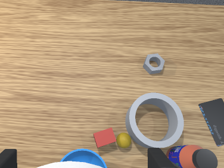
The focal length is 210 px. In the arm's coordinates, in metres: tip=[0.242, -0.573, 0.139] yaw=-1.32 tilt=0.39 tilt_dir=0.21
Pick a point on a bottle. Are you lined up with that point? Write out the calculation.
Bottle: pixel (193, 158)
Going straight down, the gripper lands at: (87, 155)
Offset right in the picture ≈ 0.155 m
Offset up in the picture ≈ -0.005 m
Picture right, in the arm's axes = (cos(yaw), sin(yaw)) = (cos(-1.32), sin(-1.32)) = (0.248, -0.969)
Picture up, in the arm's axes = (-sin(yaw), cos(yaw)) = (0.969, 0.248)
Move = offset right × picture right + offset up × picture up = 0.155 × (0.248, -0.969) + (-0.005) × (0.969, 0.248) = (0.034, -0.151) m
Target = tip + move = (0.242, -0.573) + (0.034, -0.151) = (0.276, -0.724) m
Distance to move = √(0.034² + (-0.151)²) = 0.155 m
Lined up (within 0.02 m)? 0.155 ≥ 0.02, so no
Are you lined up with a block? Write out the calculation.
Block: pixel (104, 138)
Going straight down, the gripper lands at: (87, 155)
Offset right in the picture ≈ 0.030 m
Offset up in the picture ≈ 0.029 m
Picture right, in the arm's axes = (cos(yaw), sin(yaw)) = (cos(-1.32), sin(-1.32)) = (0.248, -0.969)
Picture up, in the arm's axes = (-sin(yaw), cos(yaw)) = (0.969, 0.248)
Move = offset right × picture right + offset up × picture up = 0.030 × (0.248, -0.969) + 0.029 × (0.969, 0.248) = (0.036, -0.022) m
Target = tip + move = (0.242, -0.573) + (0.036, -0.022) = (0.278, -0.595) m
Distance to move = √(0.036² + (-0.022)²) = 0.042 m
Lined up (within 0.02 m)? 0.042 ≥ 0.02, so no
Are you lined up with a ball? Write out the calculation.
Ball: pixel (123, 140)
Going straight down, the gripper lands at: (87, 155)
Offset right in the picture ≈ 0.065 m
Offset up in the picture ≈ 0.026 m
Picture right, in the arm's axes = (cos(yaw), sin(yaw)) = (cos(-1.32), sin(-1.32)) = (0.248, -0.969)
Picture up, in the arm's axes = (-sin(yaw), cos(yaw)) = (0.969, 0.248)
Move = offset right × picture right + offset up × picture up = 0.065 × (0.248, -0.969) + 0.026 × (0.969, 0.248) = (0.041, -0.057) m
Target = tip + move = (0.242, -0.573) + (0.041, -0.057) = (0.283, -0.630) m
Distance to move = √(0.041² + (-0.057)²) = 0.070 m
Lined up (within 0.02 m)? 0.070 ≥ 0.02, so no
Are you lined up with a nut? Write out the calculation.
Nut: pixel (156, 60)
Going straight down, the gripper lands at: (87, 155)
Offset right in the picture ≈ 0.150 m
Offset up in the picture ≈ 0.195 m
Picture right, in the arm's axes = (cos(yaw), sin(yaw)) = (cos(-1.32), sin(-1.32)) = (0.248, -0.969)
Picture up, in the arm's axes = (-sin(yaw), cos(yaw)) = (0.969, 0.248)
Move = offset right × picture right + offset up × picture up = 0.150 × (0.248, -0.969) + 0.195 × (0.969, 0.248) = (0.226, -0.097) m
Target = tip + move = (0.242, -0.573) + (0.226, -0.097) = (0.468, -0.670) m
Distance to move = √(0.226² + (-0.097)²) = 0.246 m
Lined up (within 0.02 m)? 0.246 ≥ 0.02, so no
